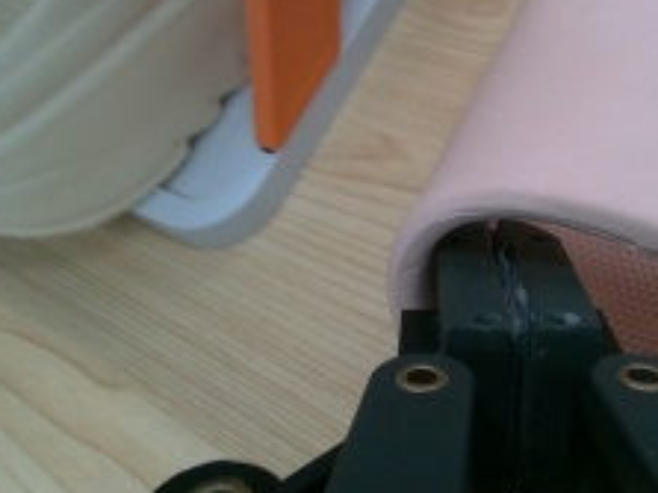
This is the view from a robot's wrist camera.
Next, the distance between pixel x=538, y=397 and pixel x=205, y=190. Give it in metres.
About 0.134 metres.

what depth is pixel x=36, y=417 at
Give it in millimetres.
About 195 millimetres.

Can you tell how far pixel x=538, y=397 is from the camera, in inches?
About 3.0 inches.

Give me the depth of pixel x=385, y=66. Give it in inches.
About 7.9 inches.

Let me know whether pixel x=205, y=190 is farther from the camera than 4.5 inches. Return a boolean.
True

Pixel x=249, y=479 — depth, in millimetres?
About 63 millimetres.

